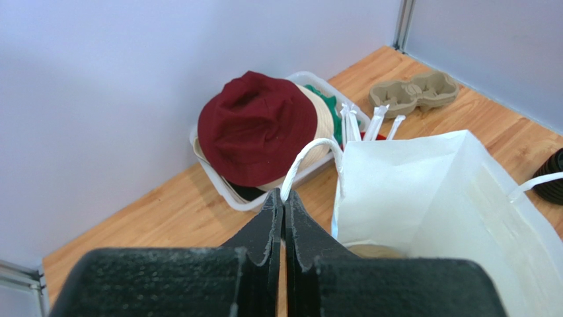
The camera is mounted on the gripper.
- Can you tell me whether point x=154, y=82 or point x=462, y=158 is closer to the camera?
= point x=462, y=158
- What's the camera's distance to point x=336, y=172, in meters?
= 0.670
- Tell me the distance from the viewpoint to point x=38, y=74. In meters, please.
= 0.427
- Which one's further back, point x=542, y=45 or point x=363, y=217?
= point x=542, y=45
- Point x=336, y=172 from point x=59, y=96, distance, in meters?
= 0.547
- How far back from the lens is point x=59, y=96, in meters?
= 0.461
